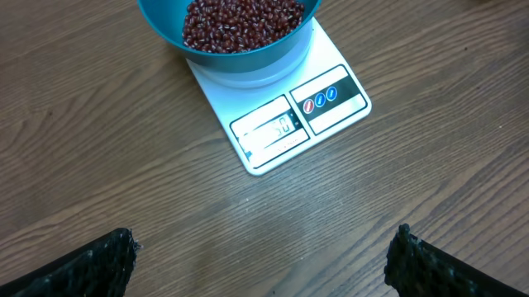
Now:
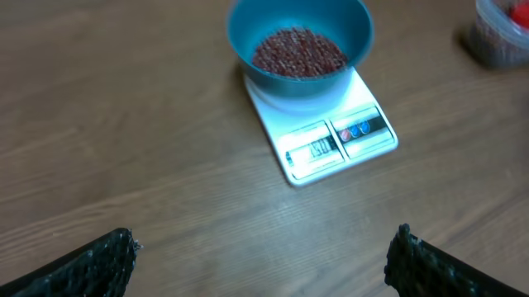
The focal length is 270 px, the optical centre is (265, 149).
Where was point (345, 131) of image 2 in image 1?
[307, 101]
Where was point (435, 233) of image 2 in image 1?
[416, 205]
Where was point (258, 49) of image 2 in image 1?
[190, 8]
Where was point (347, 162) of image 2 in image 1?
[313, 138]
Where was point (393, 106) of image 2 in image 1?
[363, 58]
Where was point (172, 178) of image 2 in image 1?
[114, 183]
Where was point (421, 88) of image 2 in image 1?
[398, 31]
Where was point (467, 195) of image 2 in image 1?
[452, 158]
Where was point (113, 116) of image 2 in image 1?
[34, 117]
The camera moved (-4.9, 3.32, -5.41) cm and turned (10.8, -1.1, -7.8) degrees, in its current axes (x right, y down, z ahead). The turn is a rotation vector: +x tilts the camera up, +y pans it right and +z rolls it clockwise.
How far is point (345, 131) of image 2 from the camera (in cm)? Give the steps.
In image 1: (307, 101)
Lens distortion: small
Without the rotation = (307, 101) rotated by (-10.8, 1.1, 7.8) degrees = (314, 159)
Shift in x = 314 - 345 = -31 px
Pixels from centre = 314 - 265 = 49 px
Depth = (focal length * move right - pixels from centre * move ahead) / shift = (270 * (-4.9) - 49 * (-5.41)) / (-31) = (-1323 - (-265.09)) / (-31) = -1057.91 / (-31) = 34.1 cm
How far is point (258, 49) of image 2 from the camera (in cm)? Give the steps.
In image 1: (190, 8)
Lens distortion: small
Without the rotation = (190, 8) rotated by (-10.8, 1.1, 7.8) degrees = (216, 60)
Shift in x = 216 - 258 = -42 px
Pixels from centre = 216 - 265 = -49 px
Depth = (focal length * move right - pixels from centre * move ahead) / shift = (270 * (-4.9) - (-49) * (-5.41)) / (-42) = (-1323 - 265.09) / (-42) = -1588.09 / (-42) = 37.8 cm
